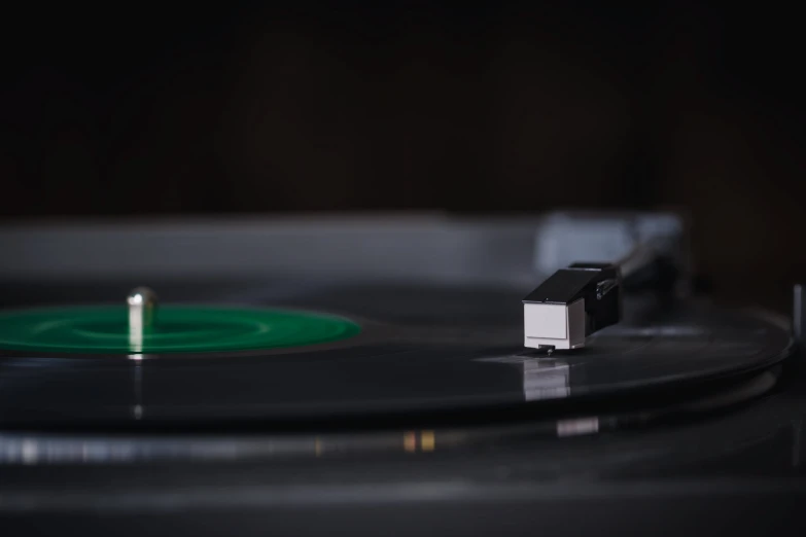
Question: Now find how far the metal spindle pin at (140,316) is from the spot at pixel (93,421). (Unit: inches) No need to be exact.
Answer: Roughly 4 in.

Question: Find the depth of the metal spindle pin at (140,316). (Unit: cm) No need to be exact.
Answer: 35 cm, roughly.

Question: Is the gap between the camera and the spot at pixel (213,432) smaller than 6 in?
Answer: no

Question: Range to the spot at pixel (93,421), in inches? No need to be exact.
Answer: Approximately 10 in.

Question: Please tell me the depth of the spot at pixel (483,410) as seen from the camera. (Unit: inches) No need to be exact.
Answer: 10 in.

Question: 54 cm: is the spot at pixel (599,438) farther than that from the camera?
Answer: no

